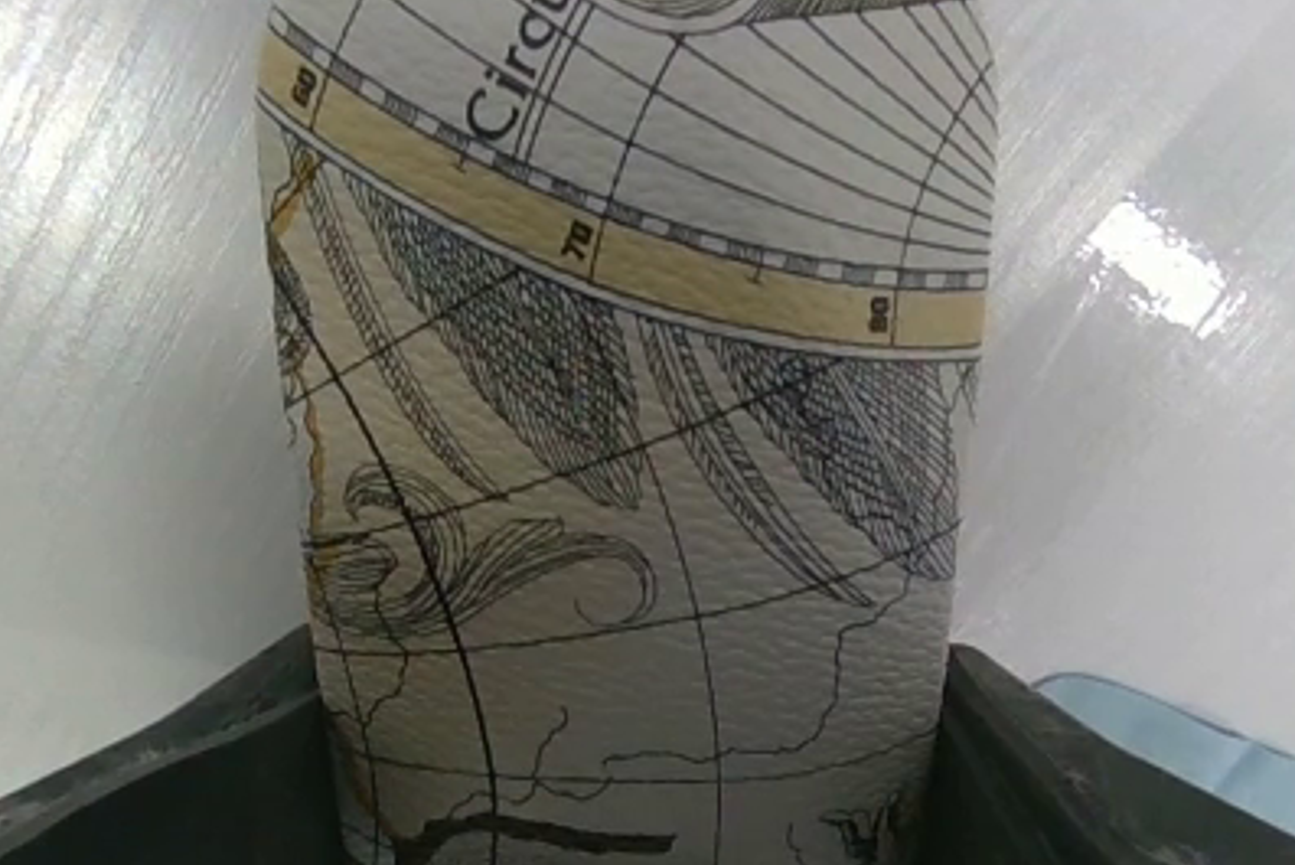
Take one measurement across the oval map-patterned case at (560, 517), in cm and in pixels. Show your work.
Actual size ~ 5.6 cm
Edge pixels: (301, 535), (961, 491)
Size in pixels = sqrt((961 - 301)**2 + (535 - 491)**2) = 661 px
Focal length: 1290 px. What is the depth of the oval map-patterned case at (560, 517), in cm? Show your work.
Depth = focal length * actual size / size in pixels = 1290 * 5.6 / 661 = 10.9 cm
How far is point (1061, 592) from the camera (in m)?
0.16
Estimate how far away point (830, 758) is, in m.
0.11
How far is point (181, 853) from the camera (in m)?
0.09
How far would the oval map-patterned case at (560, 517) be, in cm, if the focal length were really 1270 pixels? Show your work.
Depth = focal length * actual size / size in pixels = 1270 * 5.6 / 661 = 10.8 cm
